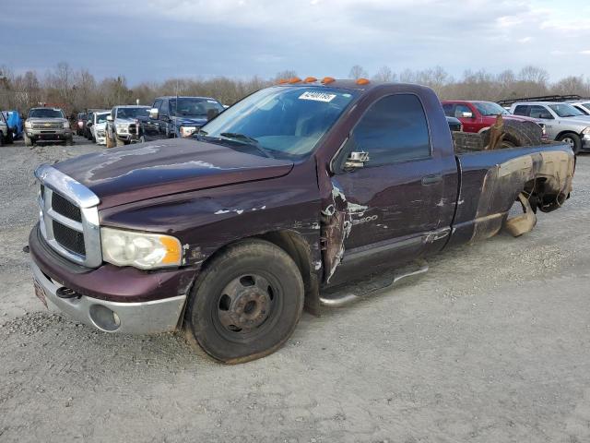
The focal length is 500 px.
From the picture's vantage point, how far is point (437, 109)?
4.29m

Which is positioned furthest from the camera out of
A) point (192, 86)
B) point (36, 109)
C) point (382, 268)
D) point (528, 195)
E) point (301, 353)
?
point (192, 86)

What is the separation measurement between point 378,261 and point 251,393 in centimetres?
153

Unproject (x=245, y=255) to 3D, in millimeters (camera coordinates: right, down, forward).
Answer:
(-300, 205, 3033)

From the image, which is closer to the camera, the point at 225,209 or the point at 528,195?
the point at 225,209

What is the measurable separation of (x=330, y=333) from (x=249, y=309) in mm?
797

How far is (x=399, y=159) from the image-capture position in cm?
392

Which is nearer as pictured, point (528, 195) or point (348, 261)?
point (348, 261)

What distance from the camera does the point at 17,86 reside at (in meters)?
55.0

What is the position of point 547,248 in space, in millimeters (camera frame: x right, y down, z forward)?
(2961, 319, 5848)

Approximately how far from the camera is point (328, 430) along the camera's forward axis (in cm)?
260

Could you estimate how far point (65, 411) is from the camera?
8.94ft

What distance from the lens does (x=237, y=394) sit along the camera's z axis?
9.54 feet

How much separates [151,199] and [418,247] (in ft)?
7.74

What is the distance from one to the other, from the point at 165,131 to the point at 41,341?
972 cm

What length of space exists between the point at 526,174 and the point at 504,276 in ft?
3.77

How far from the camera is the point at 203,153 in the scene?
3520 mm

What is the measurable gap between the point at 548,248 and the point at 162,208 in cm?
483

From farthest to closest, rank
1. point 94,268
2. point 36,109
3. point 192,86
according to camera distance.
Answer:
1. point 192,86
2. point 36,109
3. point 94,268

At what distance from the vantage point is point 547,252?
18.7ft

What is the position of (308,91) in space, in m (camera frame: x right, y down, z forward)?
(0.11, -1.08, 4.13)

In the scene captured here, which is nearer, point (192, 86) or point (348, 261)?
point (348, 261)

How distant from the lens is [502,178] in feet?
16.0
